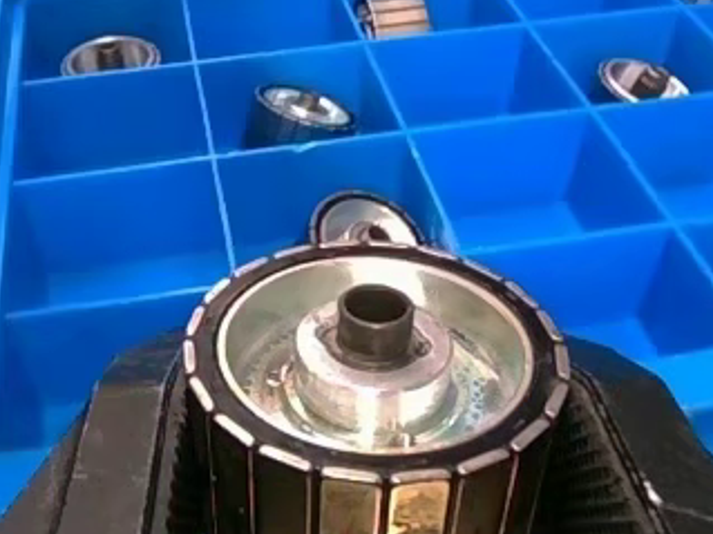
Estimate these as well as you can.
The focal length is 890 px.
Input: Calculate the distance from the point at column 166, row 363 to the point at column 401, row 284. Use inches.
Output: ~1.0 inches
Input: Ranking the point at column 168, row 363 and the point at column 658, row 148 by distance from the camera, which comes out farther?
Output: The point at column 658, row 148
Input: Measure the point at column 658, row 148 to the point at column 215, row 331, straight line. Use inches.
Output: ~8.3 inches
Input: As seen in the photo, which lies farther from the camera: the point at column 5, row 445 or the point at column 401, row 284?
Output: The point at column 5, row 445
